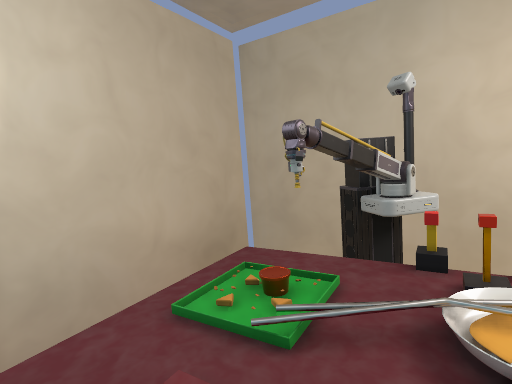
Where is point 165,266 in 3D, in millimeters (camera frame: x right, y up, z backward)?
(-702, -578, -2298)

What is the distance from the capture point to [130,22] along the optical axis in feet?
6.73

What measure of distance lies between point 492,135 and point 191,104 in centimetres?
233.4

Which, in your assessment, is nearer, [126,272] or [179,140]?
[126,272]

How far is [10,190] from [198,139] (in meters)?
1.42

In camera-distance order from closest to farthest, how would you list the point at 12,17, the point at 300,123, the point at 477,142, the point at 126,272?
the point at 300,123 → the point at 12,17 → the point at 126,272 → the point at 477,142

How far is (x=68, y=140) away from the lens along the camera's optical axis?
1.71 meters

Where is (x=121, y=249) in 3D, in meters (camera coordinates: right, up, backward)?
(-0.901, -0.385, -1.985)

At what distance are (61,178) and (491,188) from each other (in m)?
2.90

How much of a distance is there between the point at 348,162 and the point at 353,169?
537mm

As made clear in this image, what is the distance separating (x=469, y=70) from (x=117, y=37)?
250.2 centimetres

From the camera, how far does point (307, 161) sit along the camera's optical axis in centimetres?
294.2

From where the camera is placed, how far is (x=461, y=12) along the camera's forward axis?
7.086 ft

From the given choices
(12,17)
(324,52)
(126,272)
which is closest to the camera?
(12,17)

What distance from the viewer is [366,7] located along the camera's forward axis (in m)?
2.48

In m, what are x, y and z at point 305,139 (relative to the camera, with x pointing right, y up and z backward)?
(0.169, 0.179, -1.012)

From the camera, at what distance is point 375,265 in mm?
1061

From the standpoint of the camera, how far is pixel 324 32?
2.69m

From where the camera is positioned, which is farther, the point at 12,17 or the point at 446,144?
the point at 446,144

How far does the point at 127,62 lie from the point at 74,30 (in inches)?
13.78

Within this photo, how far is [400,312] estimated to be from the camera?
2.444 ft

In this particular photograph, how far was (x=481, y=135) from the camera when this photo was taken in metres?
2.19
